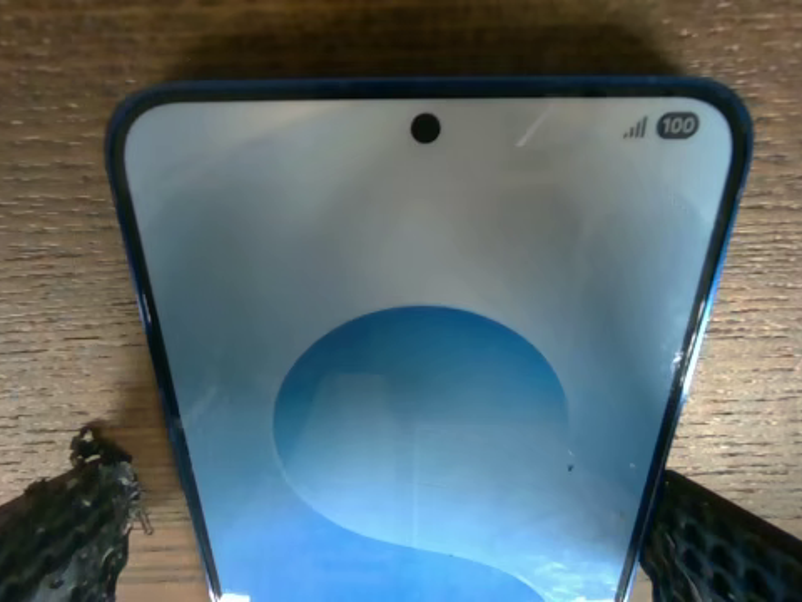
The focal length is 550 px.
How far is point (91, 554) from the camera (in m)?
0.08
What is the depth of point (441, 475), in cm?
8.4
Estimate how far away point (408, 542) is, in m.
0.09
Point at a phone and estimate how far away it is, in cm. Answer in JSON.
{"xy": [423, 248], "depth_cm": 6.8}
